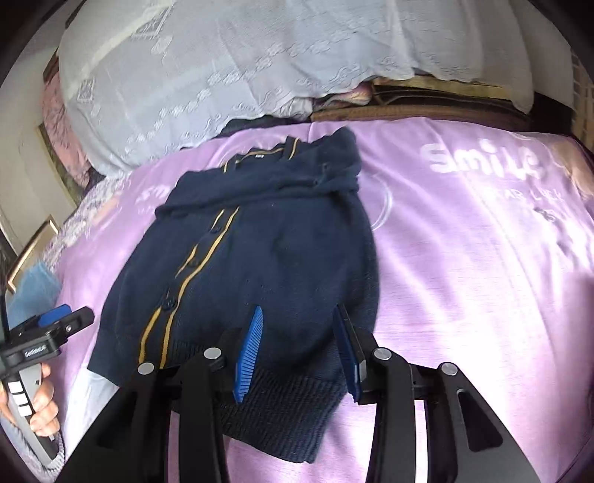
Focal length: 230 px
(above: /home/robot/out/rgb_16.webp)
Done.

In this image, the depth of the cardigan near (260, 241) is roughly 23.3 cm.
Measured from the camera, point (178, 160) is 54.5 cm away.
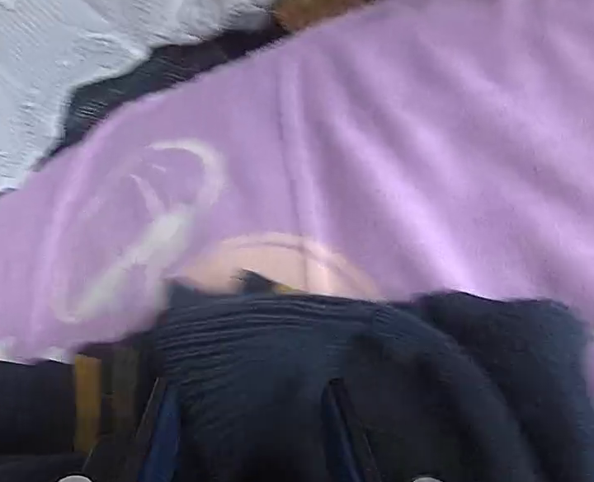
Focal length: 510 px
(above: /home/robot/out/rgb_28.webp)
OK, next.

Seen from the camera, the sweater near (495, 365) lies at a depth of 13.8 cm.
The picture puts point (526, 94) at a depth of 18.6 cm.
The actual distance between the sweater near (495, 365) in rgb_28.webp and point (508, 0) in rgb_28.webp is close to 17.9 cm.
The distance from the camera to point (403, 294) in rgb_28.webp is 18.8 cm.
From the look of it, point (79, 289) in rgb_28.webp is 32.7 cm from the camera.
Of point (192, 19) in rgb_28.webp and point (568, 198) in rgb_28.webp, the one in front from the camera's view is point (568, 198) in rgb_28.webp.
